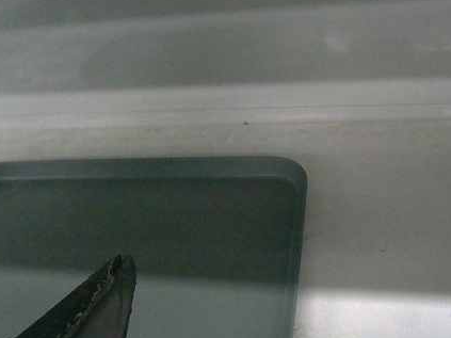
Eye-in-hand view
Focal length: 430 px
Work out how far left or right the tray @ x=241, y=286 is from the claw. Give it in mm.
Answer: 28 mm left
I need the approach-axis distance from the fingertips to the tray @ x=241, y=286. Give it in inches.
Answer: 5.3 in
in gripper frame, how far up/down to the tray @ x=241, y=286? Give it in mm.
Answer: 143 mm down
